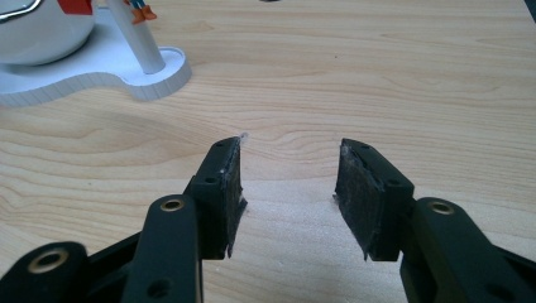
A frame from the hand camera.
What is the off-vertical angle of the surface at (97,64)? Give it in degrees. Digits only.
88

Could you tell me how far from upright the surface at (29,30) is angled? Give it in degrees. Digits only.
18

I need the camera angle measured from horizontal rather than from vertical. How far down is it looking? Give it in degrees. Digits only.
51

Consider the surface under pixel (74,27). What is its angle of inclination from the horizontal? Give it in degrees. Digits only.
68

